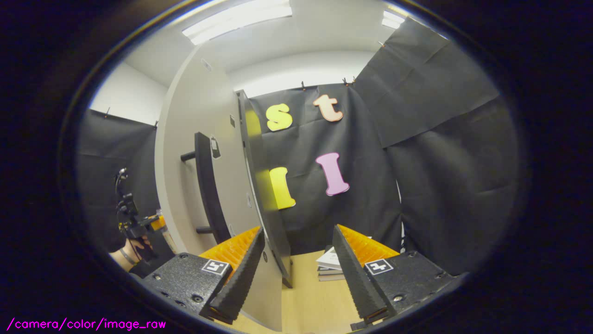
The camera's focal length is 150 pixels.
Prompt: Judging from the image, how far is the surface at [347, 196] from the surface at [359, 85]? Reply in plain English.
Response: Just about 94.9 cm.

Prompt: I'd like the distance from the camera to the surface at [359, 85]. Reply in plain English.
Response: It's 90.4 cm away.

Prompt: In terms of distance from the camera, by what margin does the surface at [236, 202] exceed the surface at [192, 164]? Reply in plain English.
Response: Estimated 12.9 cm.

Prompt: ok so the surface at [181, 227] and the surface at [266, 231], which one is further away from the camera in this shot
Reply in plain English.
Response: The surface at [266, 231] sits farther back.

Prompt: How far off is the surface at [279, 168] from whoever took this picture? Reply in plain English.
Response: Around 92.7 cm.

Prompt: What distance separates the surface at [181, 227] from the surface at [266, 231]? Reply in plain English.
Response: Close to 34.5 cm.

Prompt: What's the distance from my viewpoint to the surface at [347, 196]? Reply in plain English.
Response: 86.0 cm or so.

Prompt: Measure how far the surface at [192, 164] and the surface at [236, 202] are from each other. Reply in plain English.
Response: Around 15.1 cm, point to point.

